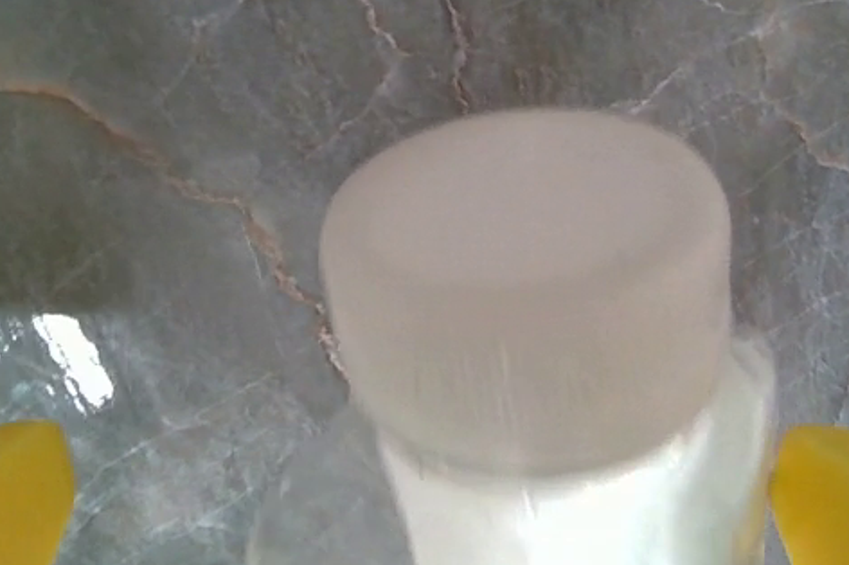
Input: The gripper tips — how far from the small white-capped bottle at [556, 421]?
Output: About 2.8cm.
Input: In this camera frame, is the white cap at [524, 265] above or below where the gripper is pointing, i.e. should it move up or down?
Output: Up.
Input: Which side would I find the white cap at [524, 265] on relative to my fingers, left or right?
Output: Right.
Input: Is the gripper going to be short of the white cap at [524, 265] even after moving 1cm in the direction it points?
Output: Yes.
